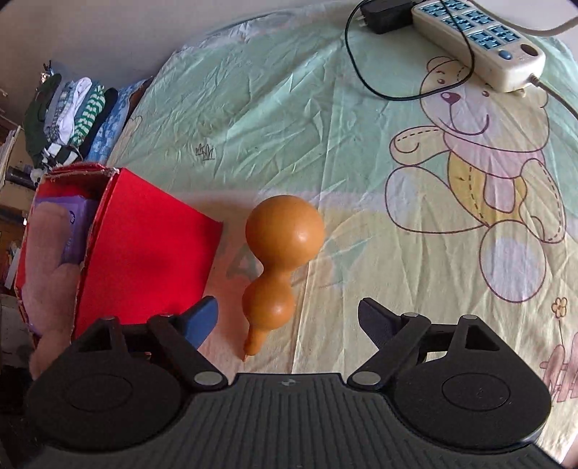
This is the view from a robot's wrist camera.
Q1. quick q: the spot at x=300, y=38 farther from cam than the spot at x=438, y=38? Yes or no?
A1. yes

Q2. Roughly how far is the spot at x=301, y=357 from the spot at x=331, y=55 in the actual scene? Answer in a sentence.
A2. The spot at x=301, y=357 and the spot at x=331, y=55 sit about 32.2 centimetres from each other.

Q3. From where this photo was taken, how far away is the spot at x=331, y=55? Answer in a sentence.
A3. The distance between the lens and the spot at x=331, y=55 is 27.1 centimetres.

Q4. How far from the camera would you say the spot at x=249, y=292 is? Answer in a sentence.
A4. The camera is separated from the spot at x=249, y=292 by 18.8 centimetres.

